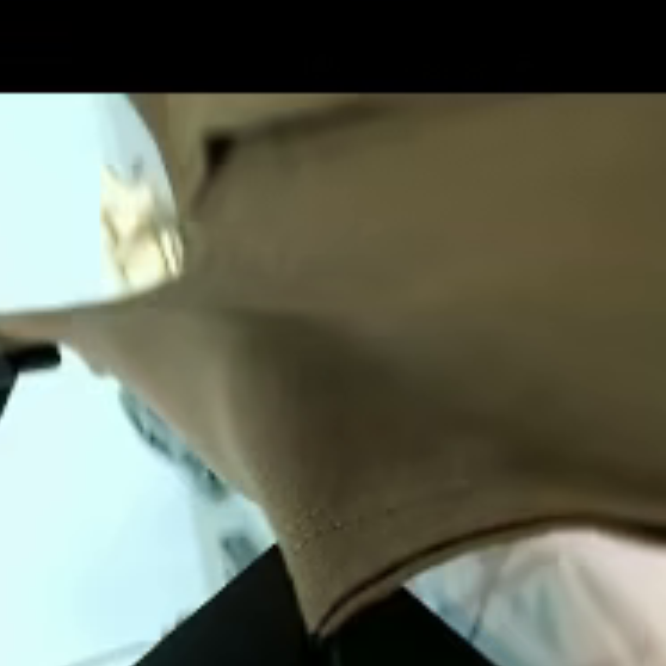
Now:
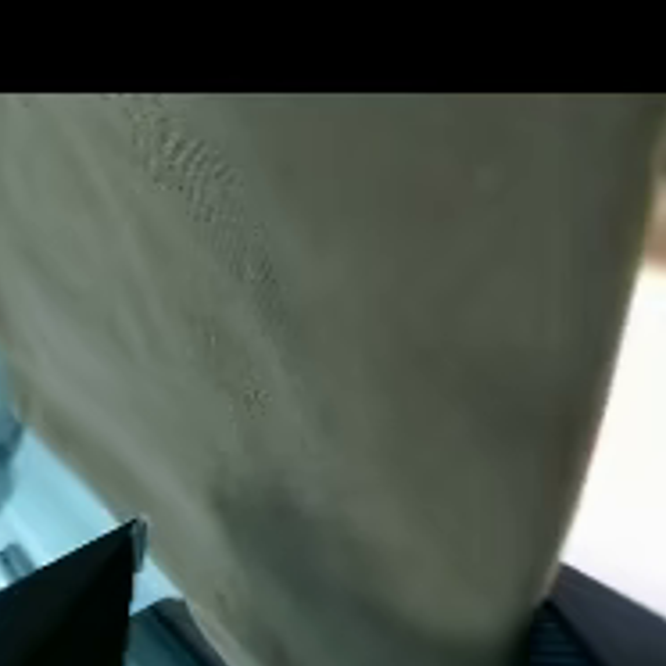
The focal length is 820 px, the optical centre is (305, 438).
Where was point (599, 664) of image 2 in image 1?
on the gripper
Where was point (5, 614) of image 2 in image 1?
on the gripper
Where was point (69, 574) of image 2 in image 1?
on the gripper
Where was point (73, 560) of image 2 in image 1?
on the gripper
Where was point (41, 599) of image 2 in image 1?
on the gripper
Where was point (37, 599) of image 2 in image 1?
on the gripper
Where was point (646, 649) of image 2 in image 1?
on the gripper
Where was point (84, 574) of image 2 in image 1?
on the gripper
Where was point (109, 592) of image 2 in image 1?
on the gripper
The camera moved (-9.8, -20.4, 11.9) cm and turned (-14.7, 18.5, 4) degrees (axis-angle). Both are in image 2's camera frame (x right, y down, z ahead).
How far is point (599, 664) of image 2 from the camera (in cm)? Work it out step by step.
Match in image 1: it moves with the camera, so can't triangulate
Estimated depth: about 13.9 cm
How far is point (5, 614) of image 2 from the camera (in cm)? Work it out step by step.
Match in image 1: it moves with the camera, so can't triangulate
Estimated depth: about 14.3 cm
